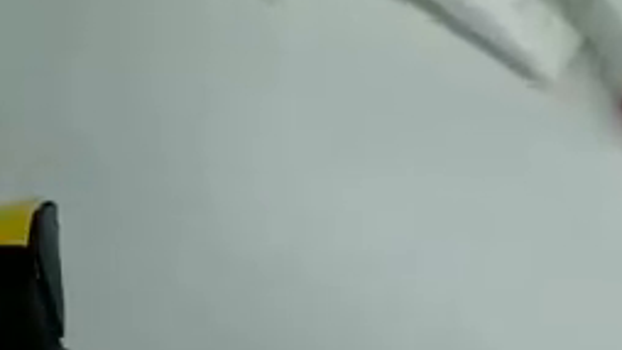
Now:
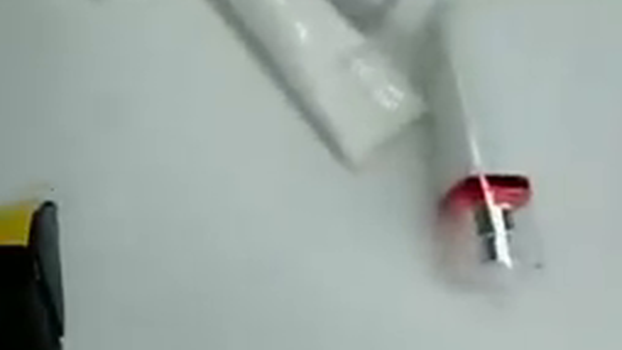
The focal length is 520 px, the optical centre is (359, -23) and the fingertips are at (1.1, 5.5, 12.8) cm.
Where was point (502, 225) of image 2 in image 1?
out of view
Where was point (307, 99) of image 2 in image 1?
[497, 40]
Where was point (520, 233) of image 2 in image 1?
out of view
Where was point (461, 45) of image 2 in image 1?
out of view
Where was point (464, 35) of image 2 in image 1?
out of view
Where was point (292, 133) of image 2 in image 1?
[488, 69]
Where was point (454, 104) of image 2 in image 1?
[614, 23]
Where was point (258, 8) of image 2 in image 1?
out of view
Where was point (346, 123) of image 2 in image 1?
[539, 51]
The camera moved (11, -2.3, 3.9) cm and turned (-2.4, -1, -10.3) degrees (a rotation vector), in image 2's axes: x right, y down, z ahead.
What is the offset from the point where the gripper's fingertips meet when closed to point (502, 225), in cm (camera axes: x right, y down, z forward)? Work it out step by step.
In image 1: out of view, so can't triangulate
Depth ≈ 21.1 cm
Right of the camera ≈ 6.5 cm
Down from the camera ≈ 11.3 cm
From the fingertips = (right, down, depth) − fingertips = (6.5, 11.3, 21.1) − (1.1, 5.5, 12.8) = (5.4, 5.8, 8.3) cm
Between the fingers? no
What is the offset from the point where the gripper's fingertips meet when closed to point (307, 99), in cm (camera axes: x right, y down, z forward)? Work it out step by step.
In image 1: (497, 40)
Lens distortion: small
Without the rotation = (497, 40) rotated by (2.4, 1, 10.3) degrees = (494, 43)
Parallax in x = 494 − 307 = 187 px
Pixels from centre = 494 − 359 = 135 px
Depth = (focal length × move right − pixels from centre × move ahead) ÷ parallax = (520 × 11 − 135 × 3.9) ÷ 187 = (5720 − 526.5) ÷ 187 = 5193.5 ÷ 187 = 27.8 cm
Right of the camera = (x − centre x) × depth ÷ focal length = (307 − 359) × 27.8 ÷ 520 = -2.8 cm
Down from the camera = (y − centre y) × depth ÷ focal length = (99 − (-23)) × 27.8 ÷ 520 = 6.5 cm
From the fingertips = (right, down, depth) − fingertips = (-2.8, 6.5, 27.8) − (1.1, 5.5, 12.8) = (-3.9, 1.0, 15.0) cm
Between the fingers? no
